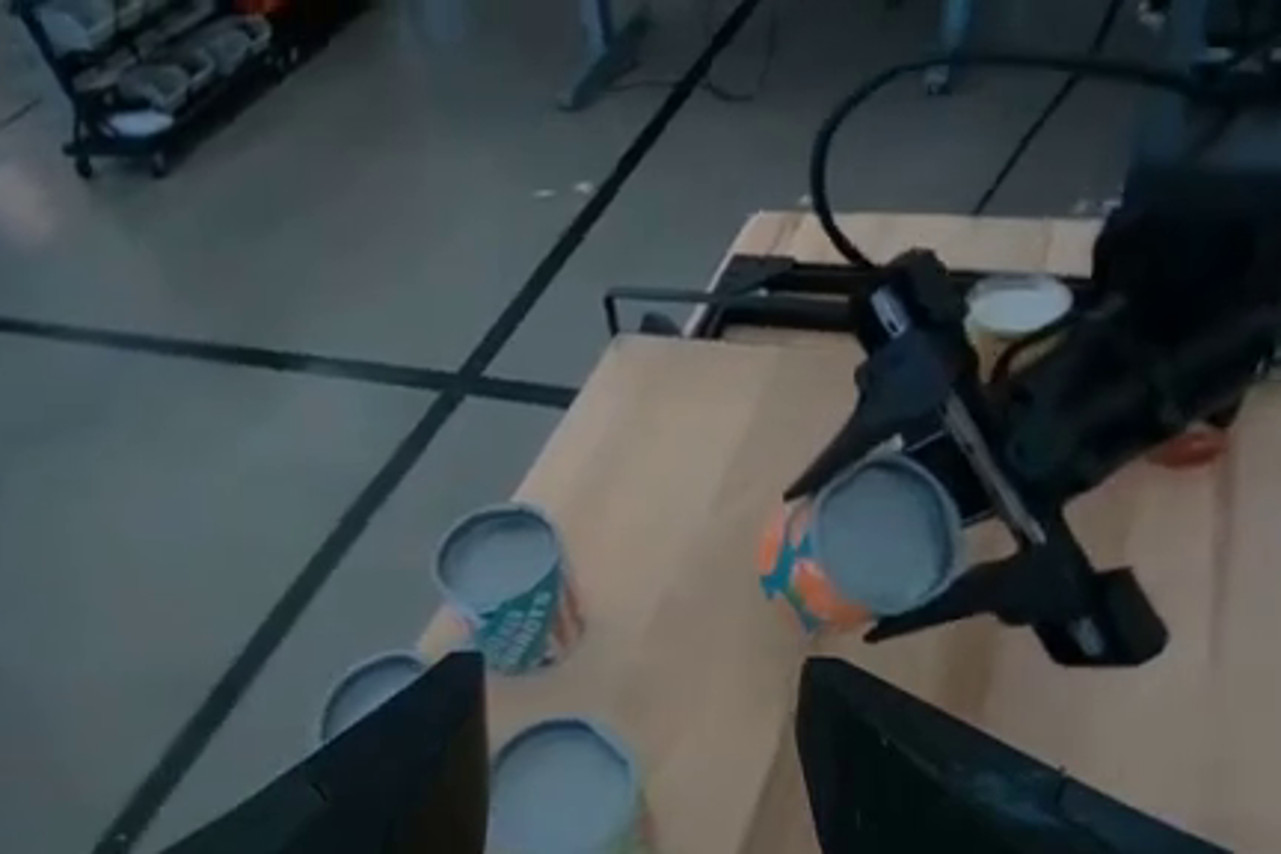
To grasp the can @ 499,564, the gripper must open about 6 centimetres.
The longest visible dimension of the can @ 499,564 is 8 centimetres.
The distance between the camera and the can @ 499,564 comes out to 46 centimetres.
